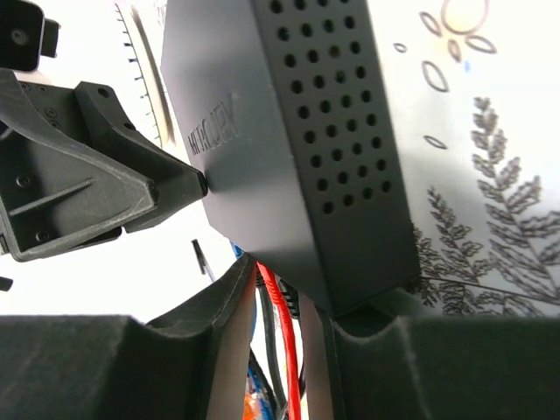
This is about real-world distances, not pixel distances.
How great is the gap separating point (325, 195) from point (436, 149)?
0.92 inches

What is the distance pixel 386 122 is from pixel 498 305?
1.67 inches

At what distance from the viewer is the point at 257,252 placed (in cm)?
12.4

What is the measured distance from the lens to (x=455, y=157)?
0.206ft

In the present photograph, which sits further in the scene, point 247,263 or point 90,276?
point 90,276

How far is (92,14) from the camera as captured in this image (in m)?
0.53

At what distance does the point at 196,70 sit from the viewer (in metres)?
0.12

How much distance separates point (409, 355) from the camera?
0.03m

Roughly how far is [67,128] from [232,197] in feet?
0.46

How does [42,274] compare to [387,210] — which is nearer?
[387,210]

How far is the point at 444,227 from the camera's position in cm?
7.1

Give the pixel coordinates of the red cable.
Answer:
[286,323]

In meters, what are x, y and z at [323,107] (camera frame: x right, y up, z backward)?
(0.009, 0.022, -0.071)

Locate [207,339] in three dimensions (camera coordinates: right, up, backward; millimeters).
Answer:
(-12, -20, -55)

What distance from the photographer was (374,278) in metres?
0.08

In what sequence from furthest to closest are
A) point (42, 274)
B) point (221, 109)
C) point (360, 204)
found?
1. point (42, 274)
2. point (221, 109)
3. point (360, 204)

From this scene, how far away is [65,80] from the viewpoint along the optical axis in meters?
0.55
